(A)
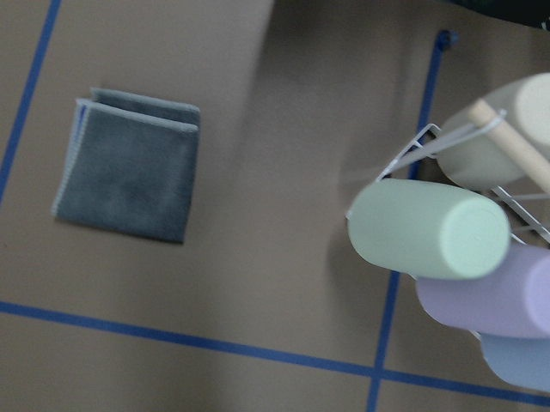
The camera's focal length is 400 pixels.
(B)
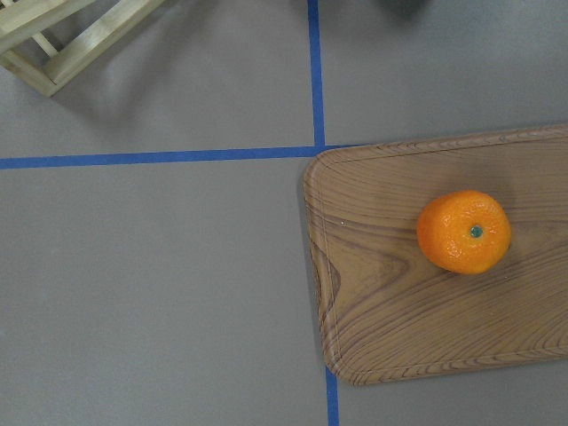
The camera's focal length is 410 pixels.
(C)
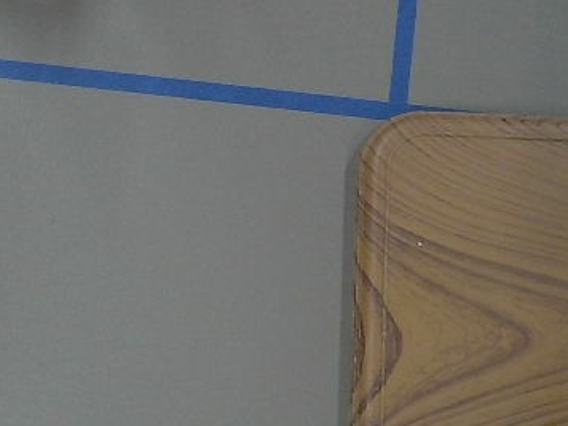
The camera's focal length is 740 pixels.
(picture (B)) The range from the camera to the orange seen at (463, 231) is 13.0in.
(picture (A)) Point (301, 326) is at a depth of 15.0in.
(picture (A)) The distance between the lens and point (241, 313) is 14.9in.
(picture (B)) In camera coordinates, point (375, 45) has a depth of 15.8in.
